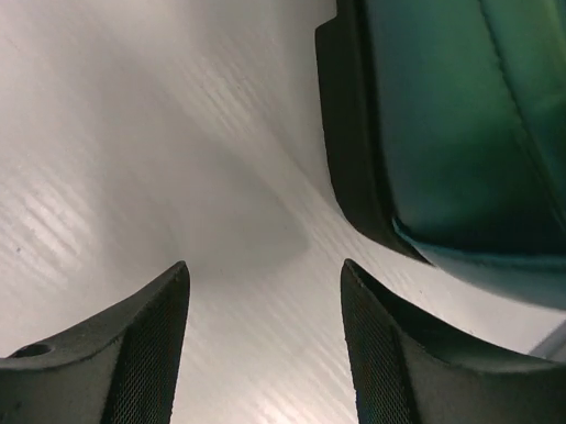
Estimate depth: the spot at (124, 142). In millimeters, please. 133 mm.
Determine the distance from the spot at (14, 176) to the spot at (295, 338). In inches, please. 4.5 in.
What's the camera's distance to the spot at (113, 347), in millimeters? 77 mm.
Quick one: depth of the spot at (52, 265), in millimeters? 136 mm.
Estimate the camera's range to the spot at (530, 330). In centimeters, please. 20.9 cm.
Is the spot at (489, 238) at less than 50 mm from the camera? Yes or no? No.
